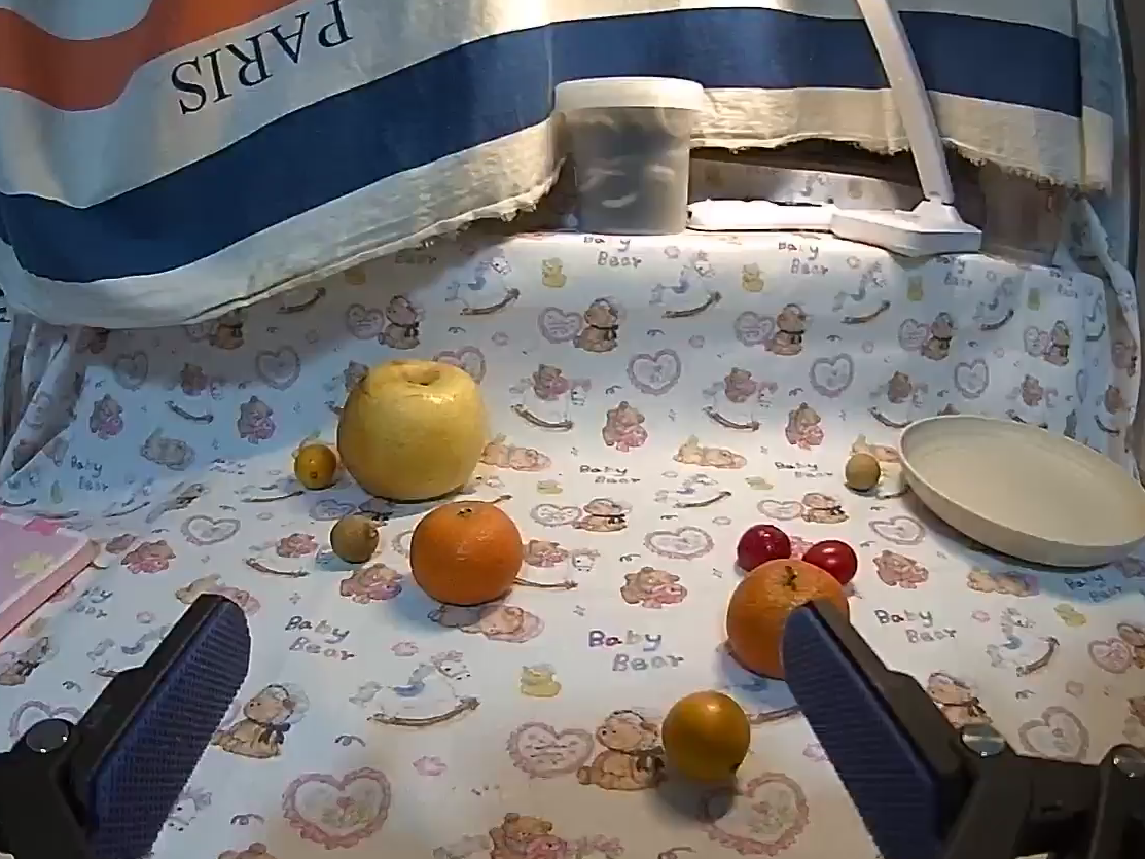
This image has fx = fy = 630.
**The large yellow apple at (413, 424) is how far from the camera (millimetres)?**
343

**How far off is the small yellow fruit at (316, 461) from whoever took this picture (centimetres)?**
38.1

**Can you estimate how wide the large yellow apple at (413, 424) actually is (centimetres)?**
8.6

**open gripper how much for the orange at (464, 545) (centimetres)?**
4.8

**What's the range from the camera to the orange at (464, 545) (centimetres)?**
26.4

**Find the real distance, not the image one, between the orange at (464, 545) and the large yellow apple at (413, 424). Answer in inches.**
3.9

